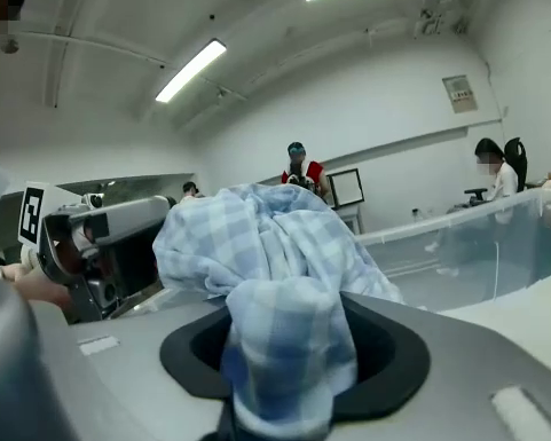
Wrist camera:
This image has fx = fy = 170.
How far is the spot at column 176, row 138 from me, looking through this camera (feet)? A rough figure will do.
About 10 feet
quick q: the spot at column 167, row 184 farther from cam than the spot at column 293, row 140?
Yes
Could you estimate how far the spot at column 370, row 58 is from the camera (feet)? A rough figure will do.
About 5 feet
What's the camera's distance to the spot at column 348, row 193 (feet)? A rough figure will do.
About 7 feet
Tell me the distance from the viewpoint to the spot at column 196, row 176. In feet, please. A rough figure will do.
About 12 feet
The spot at column 151, row 121 — depth (feet)? A rough figure will do.
About 9 feet
